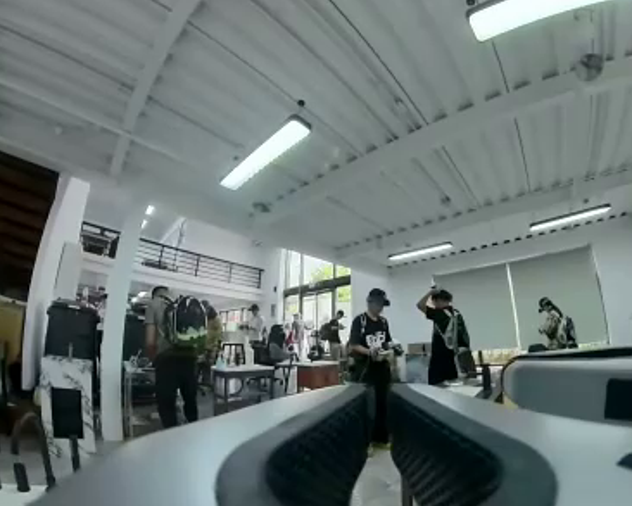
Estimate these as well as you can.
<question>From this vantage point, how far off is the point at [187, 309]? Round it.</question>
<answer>I'd say 2.2m.</answer>
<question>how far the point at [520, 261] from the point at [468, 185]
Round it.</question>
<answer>I'd say 2.9m.</answer>
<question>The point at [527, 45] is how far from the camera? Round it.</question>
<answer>The point at [527, 45] sits about 1.1m away.</answer>
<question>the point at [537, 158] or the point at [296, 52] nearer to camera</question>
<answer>The point at [296, 52] is nearer.</answer>
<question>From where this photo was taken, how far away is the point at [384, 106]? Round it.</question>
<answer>Looks like 1.9m.</answer>
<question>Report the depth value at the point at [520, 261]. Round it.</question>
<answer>The point at [520, 261] sits about 4.2m away.</answer>
